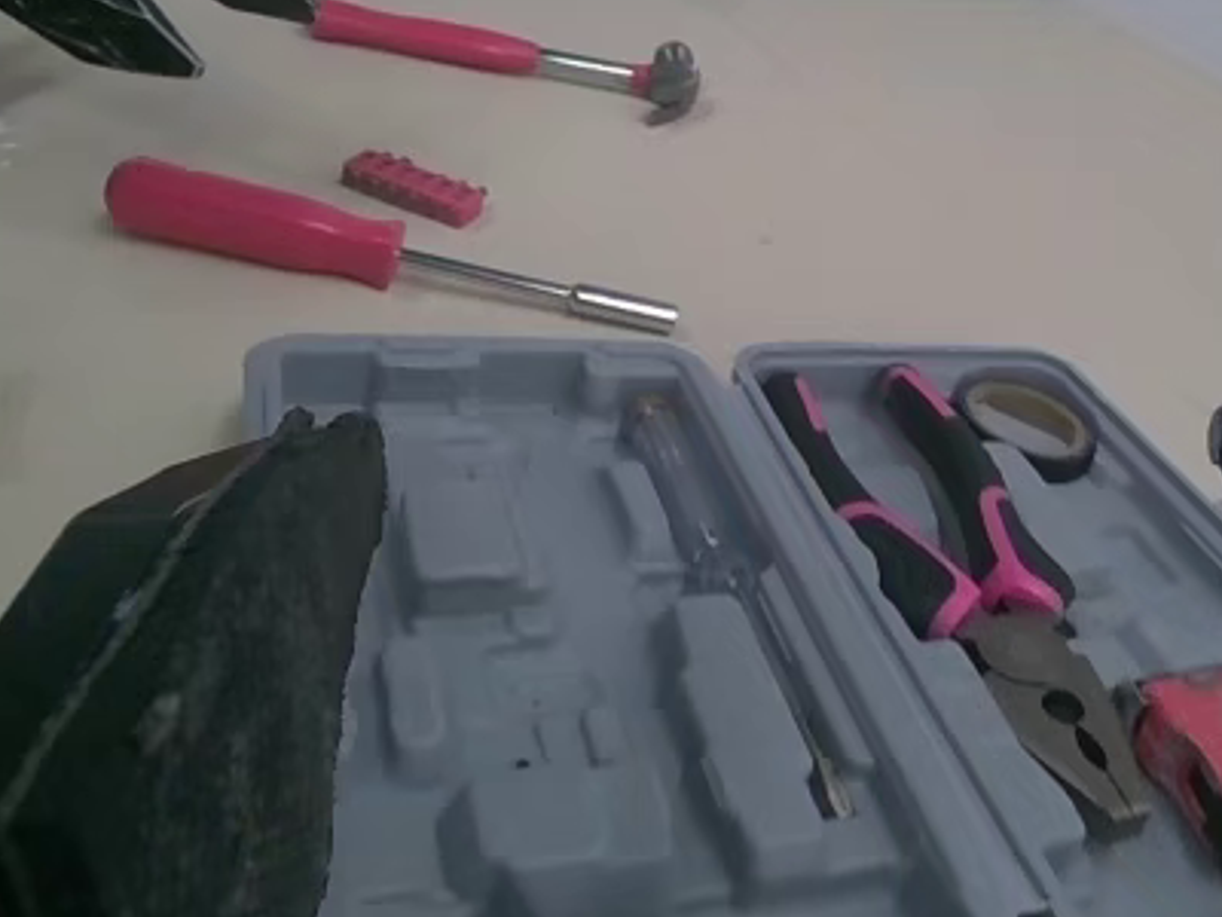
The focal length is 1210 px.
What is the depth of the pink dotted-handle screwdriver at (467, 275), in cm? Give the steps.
Physical size ≈ 17.1 cm
Edge pixels: (109, 188), (673, 325)
Size in the image = √((673 − 109)² + (325 − 188)²) = 580 px
Distance from the camera = focal length × physical size / size in the image = 1210 × 17.1 / 580 = 35.7 cm
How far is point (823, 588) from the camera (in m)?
0.27
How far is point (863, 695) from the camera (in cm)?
24.4
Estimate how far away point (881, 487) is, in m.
0.32
